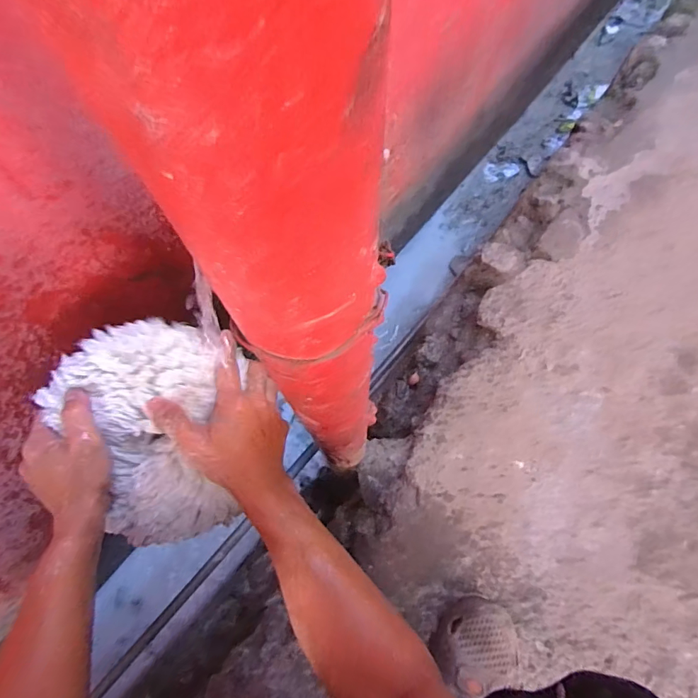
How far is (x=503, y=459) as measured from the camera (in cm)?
71.2

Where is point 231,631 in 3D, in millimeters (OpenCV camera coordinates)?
(-247, 591, 939)

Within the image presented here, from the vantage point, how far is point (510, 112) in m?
1.398

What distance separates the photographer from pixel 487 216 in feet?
4.507

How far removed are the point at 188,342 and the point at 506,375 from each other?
1.765 ft

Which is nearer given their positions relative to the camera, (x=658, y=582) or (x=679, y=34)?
(x=658, y=582)

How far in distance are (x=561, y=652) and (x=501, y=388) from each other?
38.3 cm

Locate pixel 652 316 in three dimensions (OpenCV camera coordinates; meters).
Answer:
(0.541, -0.057, 0.799)

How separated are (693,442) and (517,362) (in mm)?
293

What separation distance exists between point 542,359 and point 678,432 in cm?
23.3

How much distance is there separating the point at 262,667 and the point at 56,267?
2.058 ft

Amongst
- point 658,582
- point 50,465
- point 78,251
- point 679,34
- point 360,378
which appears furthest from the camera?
point 679,34

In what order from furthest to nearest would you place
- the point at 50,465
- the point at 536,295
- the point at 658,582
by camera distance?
the point at 536,295
the point at 658,582
the point at 50,465

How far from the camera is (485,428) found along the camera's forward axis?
73.1 centimetres

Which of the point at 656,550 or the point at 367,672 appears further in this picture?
the point at 656,550

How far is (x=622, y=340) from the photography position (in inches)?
30.65

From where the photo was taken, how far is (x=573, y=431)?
72.3 cm

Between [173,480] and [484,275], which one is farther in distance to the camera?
[484,275]

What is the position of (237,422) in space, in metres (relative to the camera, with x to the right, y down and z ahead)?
(-0.104, 0.069, 0.420)

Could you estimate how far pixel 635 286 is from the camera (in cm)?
82.1

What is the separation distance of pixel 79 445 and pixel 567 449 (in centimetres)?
67.2

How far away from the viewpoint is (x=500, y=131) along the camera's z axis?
4.674 ft

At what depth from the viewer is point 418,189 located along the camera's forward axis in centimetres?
116.4
